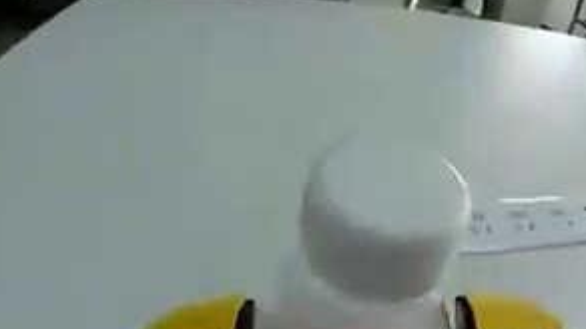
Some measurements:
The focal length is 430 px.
If two balls were rolled at equal speed straight from the camera, one to the white cap near <386, 207> and one to the white power strip, which object would be hit later, the white cap near <386, 207> or the white power strip? -> The white power strip.
Tallying items from right to left across the image, does the white cap near <386, 207> get tallied before the white power strip? -> No.
Hauling the white cap near <386, 207> over to the white power strip, which side of the white cap near <386, 207> is the leading side, left or right? -> Right.
Applying a synthetic depth-of-field filter focused right near the lens, which would lose more detail, the white power strip or the white cap near <386, 207>? -> The white power strip.
